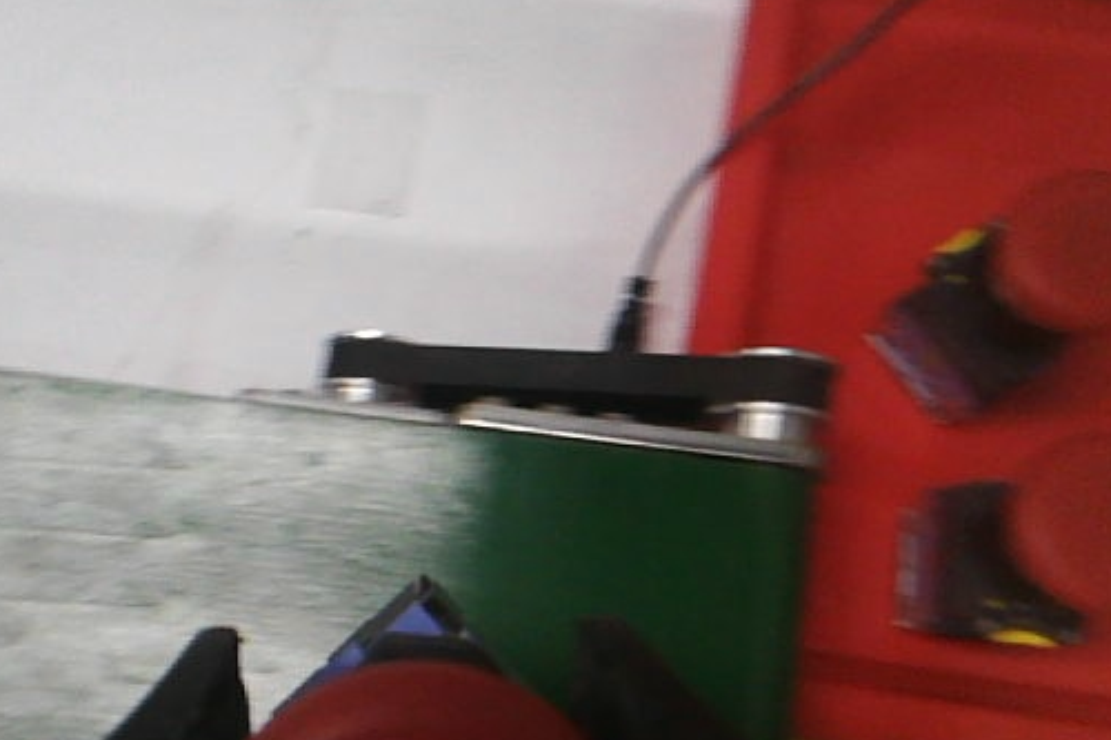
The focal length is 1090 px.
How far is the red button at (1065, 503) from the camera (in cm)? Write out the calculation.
Real size ≈ 3.2 cm
Endpoints: (1065, 441), (1065, 601)
Size in pixels = 601 − 441 = 160 px
Depth = focal length × real size ÷ size in pixels = 1090 × 3.2 ÷ 160 = 21.8 cm
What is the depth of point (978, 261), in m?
0.265
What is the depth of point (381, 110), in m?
0.340
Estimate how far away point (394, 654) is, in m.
0.101
